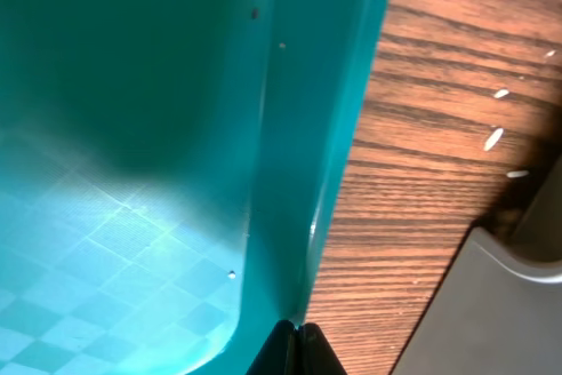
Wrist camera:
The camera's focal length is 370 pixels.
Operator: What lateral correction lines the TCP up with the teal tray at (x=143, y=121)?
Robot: 3 cm to the left.
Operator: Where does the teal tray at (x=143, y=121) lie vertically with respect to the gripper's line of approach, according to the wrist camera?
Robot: 5 cm up.
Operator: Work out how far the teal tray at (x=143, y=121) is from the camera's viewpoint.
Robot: 8 cm.
